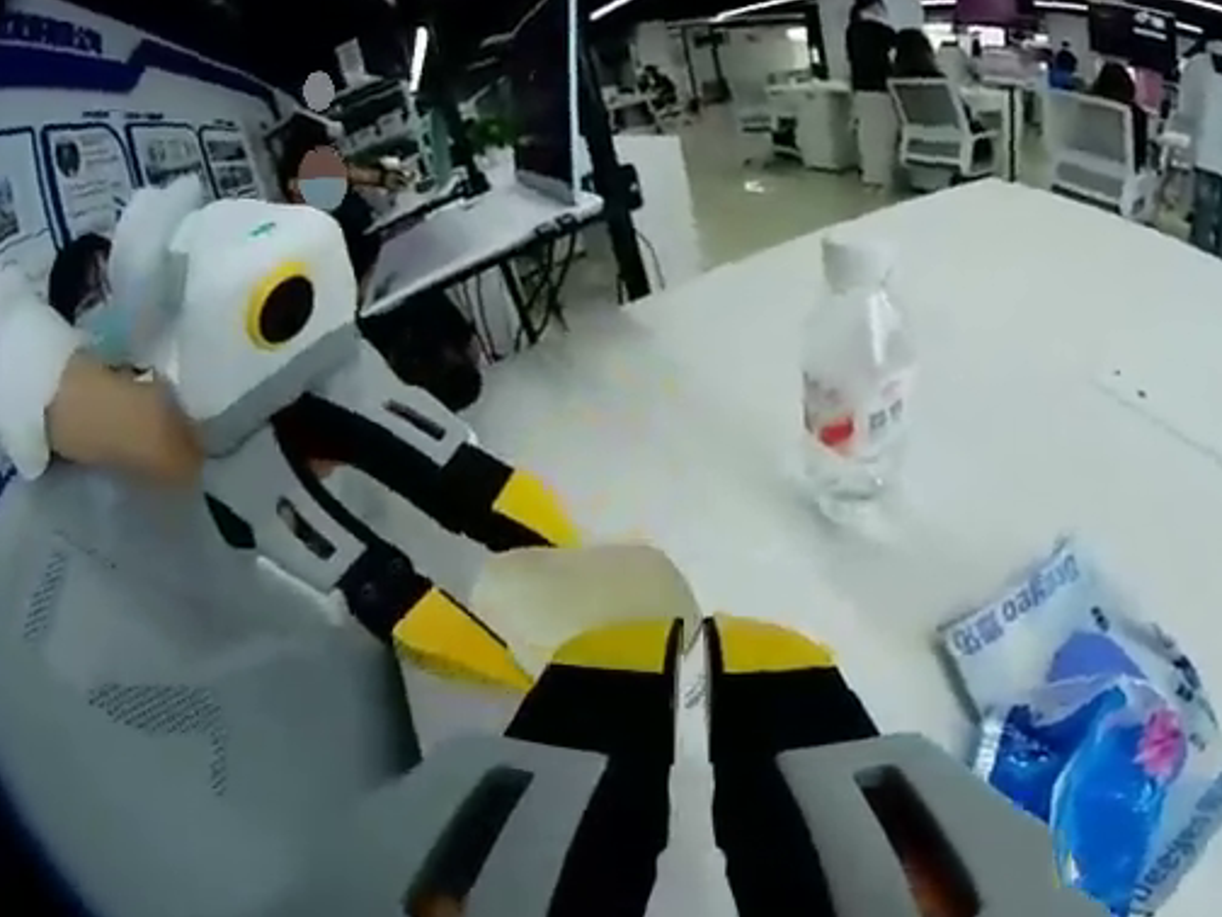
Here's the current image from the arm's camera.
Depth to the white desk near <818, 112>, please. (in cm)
367.5 cm
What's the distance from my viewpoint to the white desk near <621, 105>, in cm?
505.2 cm
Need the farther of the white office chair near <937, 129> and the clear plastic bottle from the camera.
The white office chair
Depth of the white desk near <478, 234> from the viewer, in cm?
50.3 cm
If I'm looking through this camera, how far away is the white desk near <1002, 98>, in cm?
252.1 cm
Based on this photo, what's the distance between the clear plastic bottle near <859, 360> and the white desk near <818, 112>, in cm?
424.5 cm
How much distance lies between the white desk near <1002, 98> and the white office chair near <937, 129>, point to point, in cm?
90.9 cm
